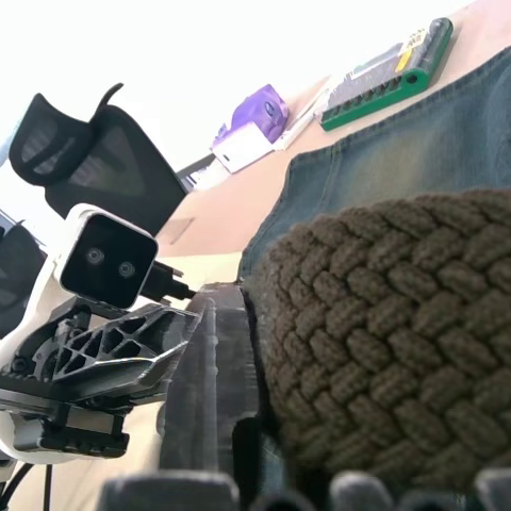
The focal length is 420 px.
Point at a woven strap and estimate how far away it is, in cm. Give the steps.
Location: (413, 316)
Endpoints: (404, 200), (422, 485)
Apparent span = √((422 - 404)² + (485 - 200)²) = 286 px
Real span ≈ 4.2 cm
Depth = focal length × real span / apparent span = 420 × 4.2 / 286 = 6.2 cm
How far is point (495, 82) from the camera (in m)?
0.347
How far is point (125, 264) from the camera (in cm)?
20.7
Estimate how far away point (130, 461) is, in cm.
34.8
